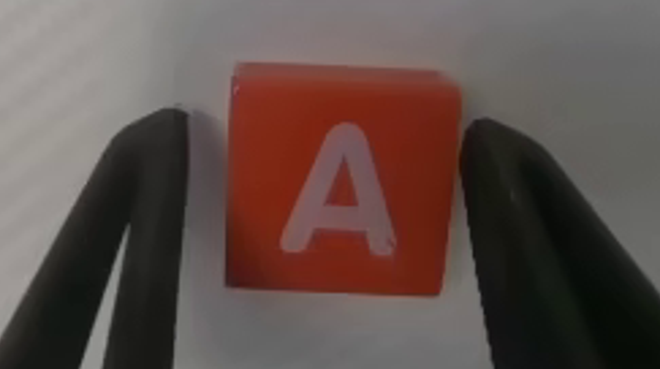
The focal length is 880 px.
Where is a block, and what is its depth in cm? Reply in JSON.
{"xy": [343, 131], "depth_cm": 11.1}
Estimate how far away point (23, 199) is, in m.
0.13
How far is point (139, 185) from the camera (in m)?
0.12
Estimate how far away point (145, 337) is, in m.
0.10
